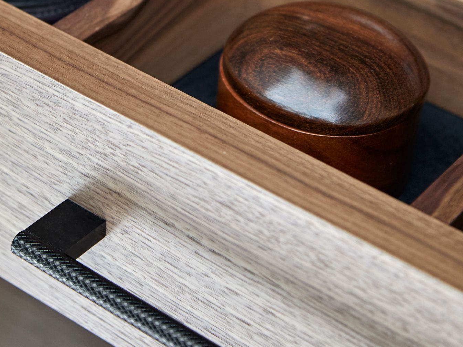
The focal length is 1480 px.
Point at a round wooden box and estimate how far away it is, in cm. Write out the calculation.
Pixel: (328, 87)
Edge pixels: (229, 38), (414, 131)
Size in pixels = √((414 − 229)² + (131 − 38)²) = 207 px
Actual size ≈ 8.2 cm
Depth = focal length × actual size ÷ size in pixels = 1480 × 8.2 ÷ 207 = 58.6 cm
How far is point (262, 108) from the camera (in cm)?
57.9
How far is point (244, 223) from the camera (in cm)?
52.0
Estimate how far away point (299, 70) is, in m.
0.585
